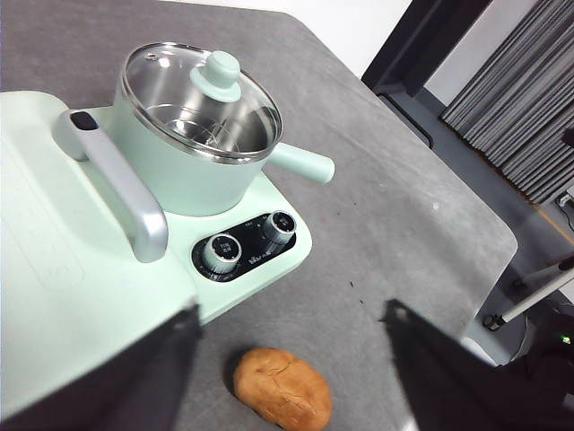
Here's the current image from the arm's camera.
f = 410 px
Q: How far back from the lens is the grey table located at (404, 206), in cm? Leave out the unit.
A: 73.0
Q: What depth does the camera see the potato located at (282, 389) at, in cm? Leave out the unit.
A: 35.0
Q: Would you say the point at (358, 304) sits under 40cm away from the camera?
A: No
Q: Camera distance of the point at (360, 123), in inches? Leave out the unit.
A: 33.8
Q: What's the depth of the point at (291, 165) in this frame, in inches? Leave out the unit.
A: 17.9
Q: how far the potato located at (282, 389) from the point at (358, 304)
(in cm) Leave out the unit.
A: 19.8
